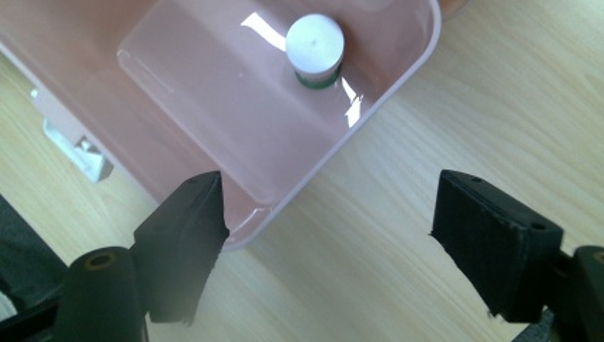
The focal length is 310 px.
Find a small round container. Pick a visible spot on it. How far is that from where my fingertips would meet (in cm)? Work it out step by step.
Where the fingertips would meet: at (326, 188), depth: about 11.2 cm
Small round container: at (315, 36), depth: about 20.9 cm
Forward = object depth - fingertip depth = 20.9 - 11.2 = 9.7 cm
Right of the fingertips: about 0.1 cm
Down from the fingertips: about -9.7 cm
Total distance = sqrt(forward^2 + right^2 + down^2) = sqrt(9.7^2 + 0.1^2 + (-9.7)^2) = 13.7 cm
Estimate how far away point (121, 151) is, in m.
0.155
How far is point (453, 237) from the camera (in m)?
0.091
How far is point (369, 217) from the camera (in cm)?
26.4
